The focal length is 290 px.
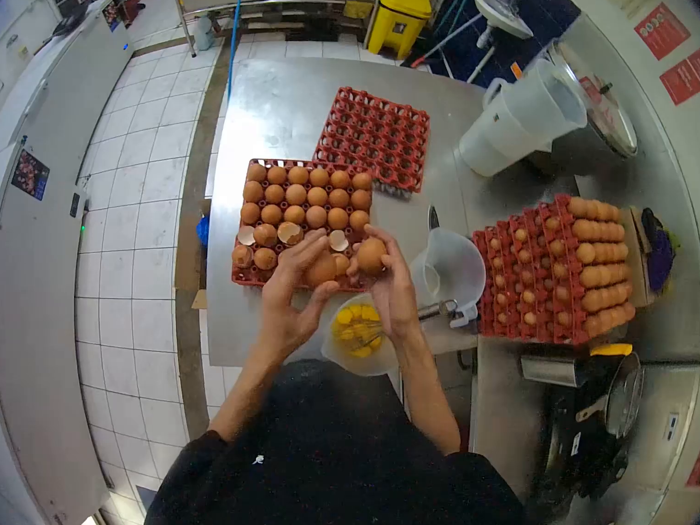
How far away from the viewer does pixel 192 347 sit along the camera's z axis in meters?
1.23

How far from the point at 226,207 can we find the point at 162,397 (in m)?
1.27

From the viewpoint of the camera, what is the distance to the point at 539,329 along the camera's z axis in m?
0.49

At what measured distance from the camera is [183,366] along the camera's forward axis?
4.093 ft

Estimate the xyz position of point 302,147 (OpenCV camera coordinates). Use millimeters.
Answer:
(-123, -300, 692)

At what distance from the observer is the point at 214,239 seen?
61.6cm

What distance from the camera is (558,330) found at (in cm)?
42.9

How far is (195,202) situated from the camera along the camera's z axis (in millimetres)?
1322

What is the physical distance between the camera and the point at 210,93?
151.9 centimetres

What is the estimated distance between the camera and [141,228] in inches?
51.03

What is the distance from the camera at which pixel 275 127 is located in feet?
2.29

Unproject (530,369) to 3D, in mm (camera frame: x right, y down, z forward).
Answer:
(531, 311, 667)

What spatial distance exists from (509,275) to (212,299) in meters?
0.70

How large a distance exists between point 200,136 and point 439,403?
1.70 metres

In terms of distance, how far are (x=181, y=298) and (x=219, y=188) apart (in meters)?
0.91

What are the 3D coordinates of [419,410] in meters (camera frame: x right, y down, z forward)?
(0.102, 0.217, 0.367)

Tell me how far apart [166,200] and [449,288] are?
4.991ft

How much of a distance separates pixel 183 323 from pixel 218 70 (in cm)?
180.9
